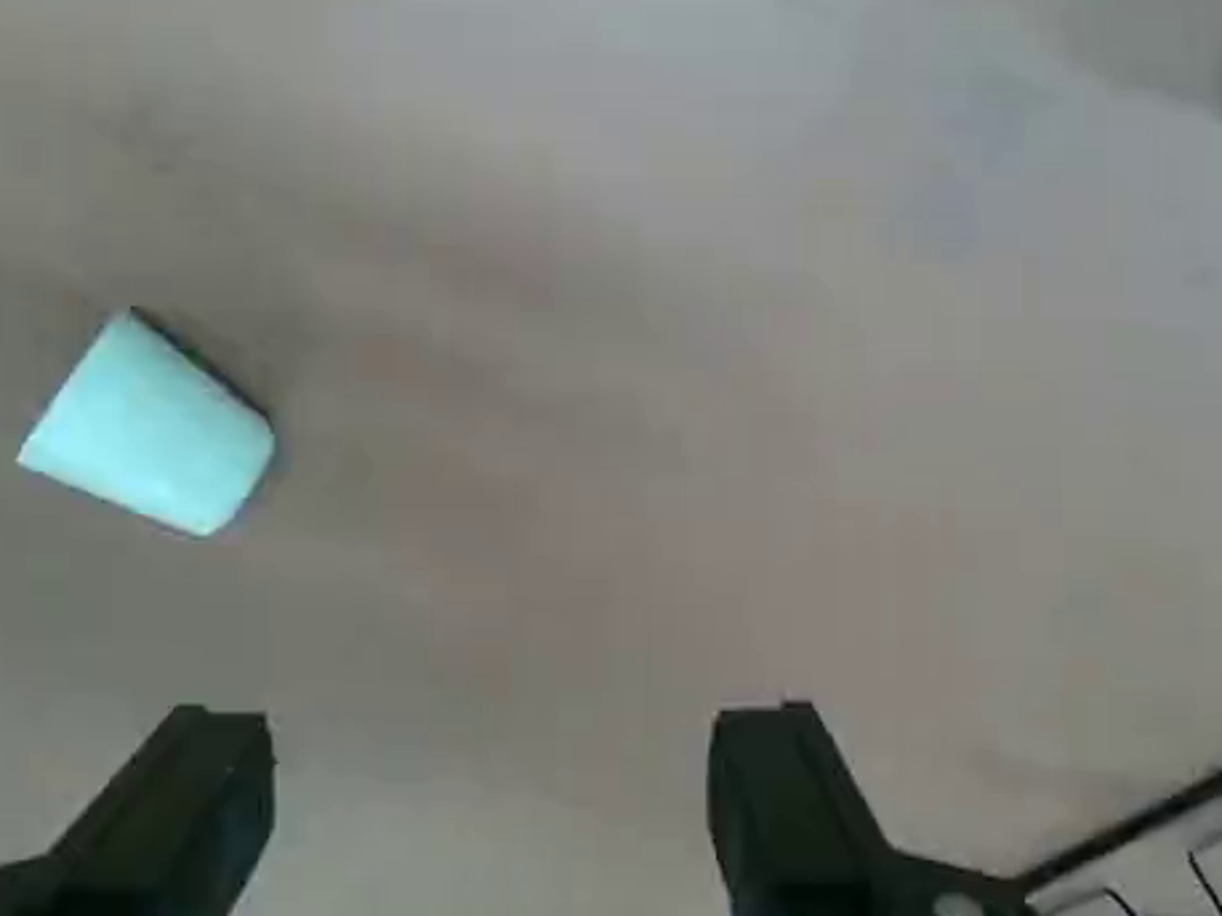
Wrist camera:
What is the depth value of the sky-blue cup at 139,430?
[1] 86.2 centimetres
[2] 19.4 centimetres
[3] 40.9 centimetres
[3]
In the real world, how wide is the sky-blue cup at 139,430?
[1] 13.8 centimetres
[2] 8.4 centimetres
[2]
